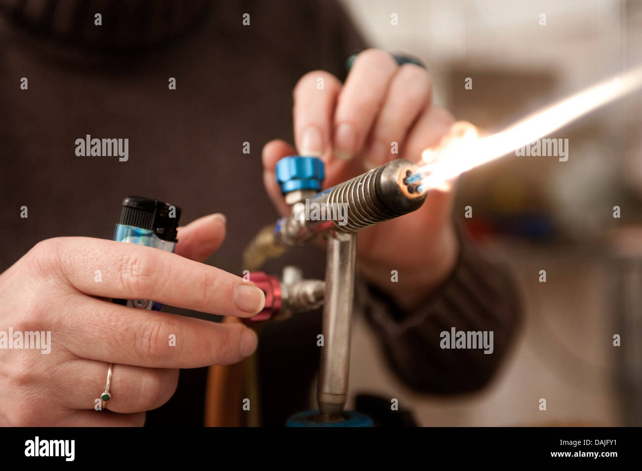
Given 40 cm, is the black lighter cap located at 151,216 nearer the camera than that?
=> yep
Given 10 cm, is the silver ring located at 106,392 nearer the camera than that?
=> nope
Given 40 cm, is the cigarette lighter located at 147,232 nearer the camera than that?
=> yep
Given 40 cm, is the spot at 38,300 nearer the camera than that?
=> yep
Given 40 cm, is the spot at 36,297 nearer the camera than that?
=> yep
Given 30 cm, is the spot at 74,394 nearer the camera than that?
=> yep
